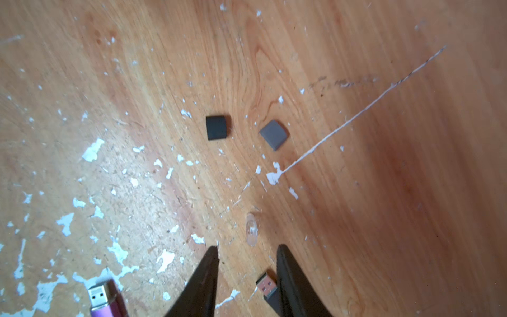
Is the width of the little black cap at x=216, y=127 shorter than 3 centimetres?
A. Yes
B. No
A. Yes

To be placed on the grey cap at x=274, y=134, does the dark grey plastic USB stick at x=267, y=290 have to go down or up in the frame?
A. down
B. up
B. up

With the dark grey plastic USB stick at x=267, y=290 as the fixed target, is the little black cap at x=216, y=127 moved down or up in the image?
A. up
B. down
B. down

